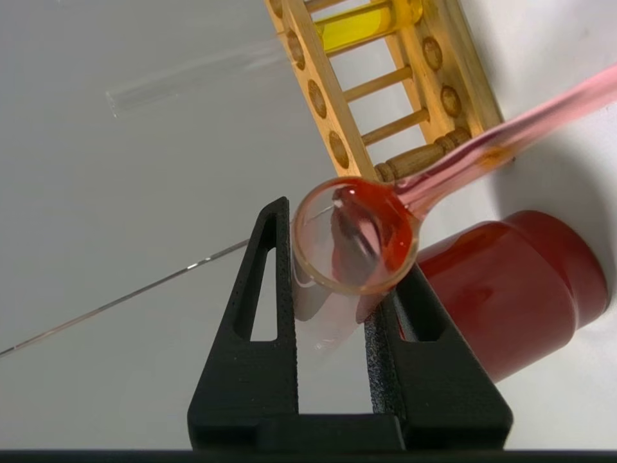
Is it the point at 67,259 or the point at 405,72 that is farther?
the point at 67,259

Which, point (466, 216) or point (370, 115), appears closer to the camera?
point (466, 216)

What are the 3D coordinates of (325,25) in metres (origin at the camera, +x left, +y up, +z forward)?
(-0.009, 0.110, 0.220)

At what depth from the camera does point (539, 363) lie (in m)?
0.313

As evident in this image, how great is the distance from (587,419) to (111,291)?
0.409 m

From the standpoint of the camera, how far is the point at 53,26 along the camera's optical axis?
0.378 metres

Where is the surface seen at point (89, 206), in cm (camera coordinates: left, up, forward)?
(21.7, 2.4, 39.7)

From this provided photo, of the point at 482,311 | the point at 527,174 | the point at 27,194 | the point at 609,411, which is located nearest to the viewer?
the point at 482,311

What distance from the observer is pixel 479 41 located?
0.730 ft

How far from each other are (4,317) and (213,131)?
0.277 meters

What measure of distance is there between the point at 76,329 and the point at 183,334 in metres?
0.106

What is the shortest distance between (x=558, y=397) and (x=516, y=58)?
9.51 inches

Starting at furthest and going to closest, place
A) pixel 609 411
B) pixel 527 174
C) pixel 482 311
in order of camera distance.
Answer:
pixel 609 411 → pixel 527 174 → pixel 482 311

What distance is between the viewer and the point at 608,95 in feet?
0.563

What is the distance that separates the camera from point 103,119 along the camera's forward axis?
1.292ft

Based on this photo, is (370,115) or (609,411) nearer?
(609,411)

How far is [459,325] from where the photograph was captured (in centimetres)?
19.7

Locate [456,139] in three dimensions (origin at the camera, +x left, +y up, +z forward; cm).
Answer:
(-8.6, 5.3, 24.5)

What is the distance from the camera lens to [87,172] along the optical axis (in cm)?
39.5

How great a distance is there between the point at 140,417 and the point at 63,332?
0.118m

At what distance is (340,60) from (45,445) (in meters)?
0.488

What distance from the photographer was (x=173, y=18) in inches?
15.71

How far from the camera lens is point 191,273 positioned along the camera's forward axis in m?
0.422
